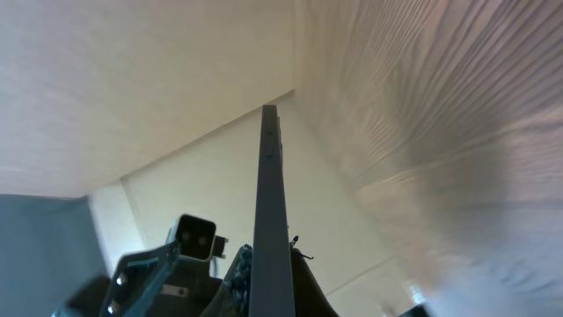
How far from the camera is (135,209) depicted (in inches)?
37.16

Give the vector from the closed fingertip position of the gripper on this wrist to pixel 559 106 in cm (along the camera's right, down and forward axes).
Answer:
(20.0, -7.1, 10.7)

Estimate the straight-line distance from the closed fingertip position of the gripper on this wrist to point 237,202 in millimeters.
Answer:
857

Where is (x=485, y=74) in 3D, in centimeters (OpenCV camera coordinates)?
(17.7, -7.1, 24.3)

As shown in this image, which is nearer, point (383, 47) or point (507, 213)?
point (507, 213)

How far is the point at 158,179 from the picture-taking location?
95.9 cm

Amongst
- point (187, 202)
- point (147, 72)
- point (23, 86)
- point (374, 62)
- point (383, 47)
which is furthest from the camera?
point (187, 202)

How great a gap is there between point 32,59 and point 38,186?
18.28 inches

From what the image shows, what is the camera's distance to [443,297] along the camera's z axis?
24.87 inches

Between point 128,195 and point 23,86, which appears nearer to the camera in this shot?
point 23,86

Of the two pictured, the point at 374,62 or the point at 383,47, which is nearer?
the point at 383,47

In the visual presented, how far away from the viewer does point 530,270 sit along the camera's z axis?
12.67 inches

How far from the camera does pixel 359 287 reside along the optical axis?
86.5 cm

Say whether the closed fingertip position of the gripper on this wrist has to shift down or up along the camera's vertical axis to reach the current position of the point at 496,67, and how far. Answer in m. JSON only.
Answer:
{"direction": "up", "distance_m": 0.108}

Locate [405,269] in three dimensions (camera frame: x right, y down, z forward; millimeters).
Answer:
(361, 323, 813)

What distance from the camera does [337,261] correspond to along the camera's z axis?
2.899ft

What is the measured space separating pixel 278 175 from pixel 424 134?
0.334 m

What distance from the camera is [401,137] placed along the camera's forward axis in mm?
434

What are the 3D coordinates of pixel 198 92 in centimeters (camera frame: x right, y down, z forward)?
(-19.1, -15.3, 67.9)

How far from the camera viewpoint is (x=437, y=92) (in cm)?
30.8

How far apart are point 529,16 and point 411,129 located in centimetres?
21.2

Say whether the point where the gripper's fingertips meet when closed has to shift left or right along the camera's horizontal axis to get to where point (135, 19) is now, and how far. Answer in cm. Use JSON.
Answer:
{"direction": "left", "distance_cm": 20.8}

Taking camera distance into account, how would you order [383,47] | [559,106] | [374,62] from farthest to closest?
[374,62]
[383,47]
[559,106]

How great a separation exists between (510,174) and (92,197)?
109.5 centimetres

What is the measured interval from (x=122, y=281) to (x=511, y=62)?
1.107 ft

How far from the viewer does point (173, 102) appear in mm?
662

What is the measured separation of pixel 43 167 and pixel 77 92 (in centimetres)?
28.5
